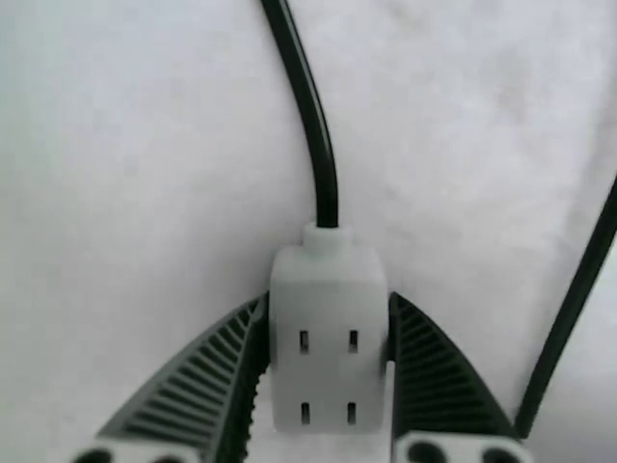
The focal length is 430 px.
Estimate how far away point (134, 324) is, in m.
0.14
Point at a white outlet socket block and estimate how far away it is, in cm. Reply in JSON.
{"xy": [329, 288], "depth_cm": 10.9}
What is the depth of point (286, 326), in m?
0.11
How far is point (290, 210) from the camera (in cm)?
12.2
